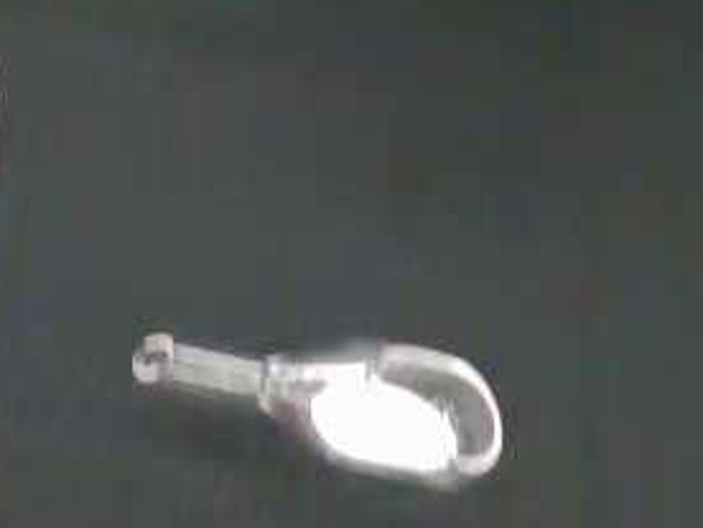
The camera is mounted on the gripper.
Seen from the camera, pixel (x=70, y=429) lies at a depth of 42 centimetres.
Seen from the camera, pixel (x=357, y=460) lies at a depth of 44 centimetres.
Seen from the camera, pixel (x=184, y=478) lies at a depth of 42 centimetres.
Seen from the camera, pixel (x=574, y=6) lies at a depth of 57 centimetres.
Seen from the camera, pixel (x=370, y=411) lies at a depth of 44 centimetres.
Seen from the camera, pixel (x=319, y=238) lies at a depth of 48 centimetres.
